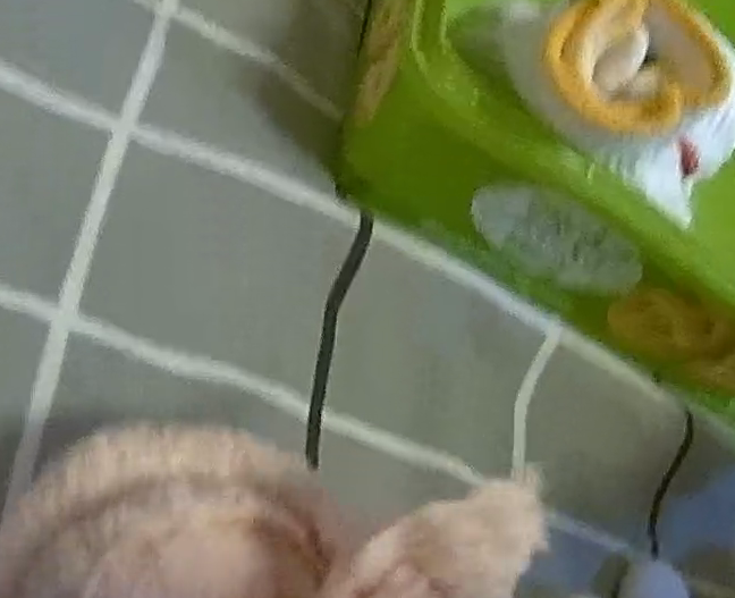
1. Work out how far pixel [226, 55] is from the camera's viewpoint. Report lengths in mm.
252
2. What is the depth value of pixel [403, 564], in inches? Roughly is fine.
5
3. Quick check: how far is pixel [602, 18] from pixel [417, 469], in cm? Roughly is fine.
13
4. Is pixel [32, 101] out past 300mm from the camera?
no
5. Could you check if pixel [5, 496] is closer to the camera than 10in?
yes
